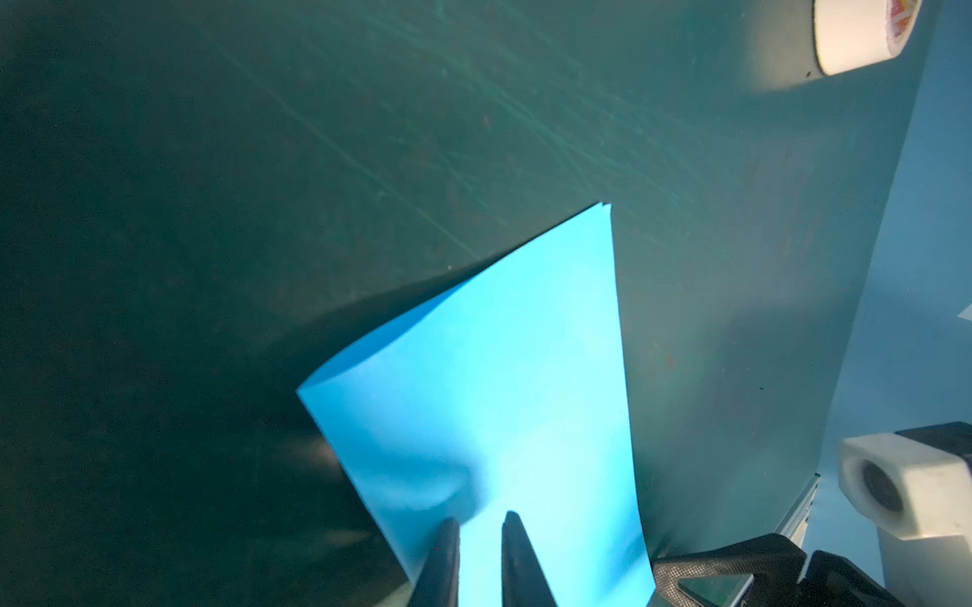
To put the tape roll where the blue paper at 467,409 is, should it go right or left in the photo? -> left
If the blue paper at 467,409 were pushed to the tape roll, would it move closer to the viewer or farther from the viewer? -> farther
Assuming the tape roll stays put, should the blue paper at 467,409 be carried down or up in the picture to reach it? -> up
